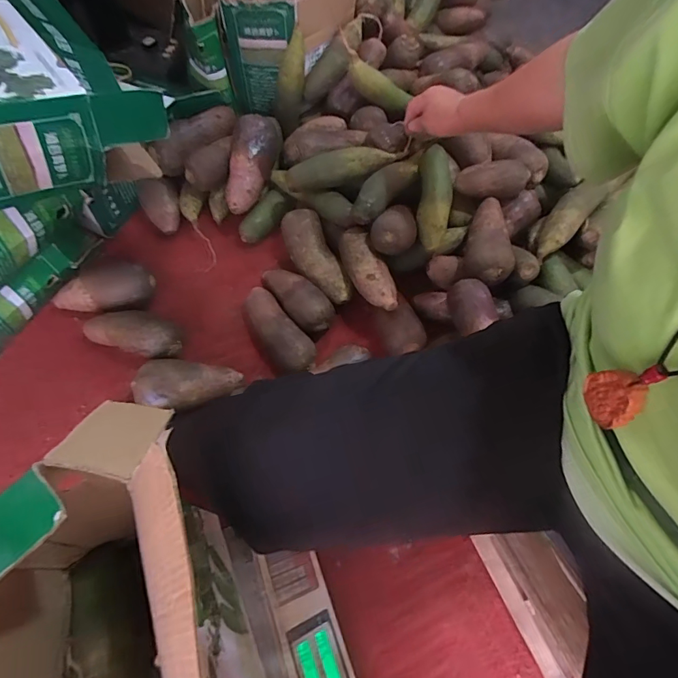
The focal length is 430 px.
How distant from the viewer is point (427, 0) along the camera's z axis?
3.567 feet

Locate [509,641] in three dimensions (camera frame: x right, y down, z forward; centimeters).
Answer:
(22.7, 40.1, 59.2)

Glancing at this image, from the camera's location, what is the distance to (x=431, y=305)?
76.9 centimetres

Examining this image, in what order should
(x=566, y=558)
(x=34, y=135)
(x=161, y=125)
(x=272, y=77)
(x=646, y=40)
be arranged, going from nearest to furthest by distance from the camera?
(x=646, y=40) < (x=566, y=558) < (x=34, y=135) < (x=161, y=125) < (x=272, y=77)

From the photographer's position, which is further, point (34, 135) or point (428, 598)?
point (428, 598)

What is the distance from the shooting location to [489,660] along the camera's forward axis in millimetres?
580

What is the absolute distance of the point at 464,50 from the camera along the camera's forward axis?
3.329 ft

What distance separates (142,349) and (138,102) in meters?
0.349

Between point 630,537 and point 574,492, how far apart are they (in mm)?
40

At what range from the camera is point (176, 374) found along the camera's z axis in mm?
655

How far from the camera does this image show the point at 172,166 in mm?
825

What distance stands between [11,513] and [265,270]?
585 millimetres

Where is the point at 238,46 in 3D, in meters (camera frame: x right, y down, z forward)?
(-0.195, -0.568, 0.827)

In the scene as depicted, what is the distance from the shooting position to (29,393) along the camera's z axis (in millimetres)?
687

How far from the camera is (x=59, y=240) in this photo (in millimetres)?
724

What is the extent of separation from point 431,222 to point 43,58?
578 millimetres

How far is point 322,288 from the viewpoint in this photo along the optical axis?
77.1 cm

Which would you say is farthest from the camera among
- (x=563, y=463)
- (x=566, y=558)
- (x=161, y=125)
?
(x=161, y=125)

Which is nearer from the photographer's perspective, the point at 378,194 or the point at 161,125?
the point at 161,125

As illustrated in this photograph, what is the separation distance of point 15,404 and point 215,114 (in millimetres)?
636

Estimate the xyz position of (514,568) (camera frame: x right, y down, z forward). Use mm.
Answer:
(179, 233, 451)

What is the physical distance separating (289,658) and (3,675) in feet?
0.957

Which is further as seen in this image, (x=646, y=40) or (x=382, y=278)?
(x=382, y=278)
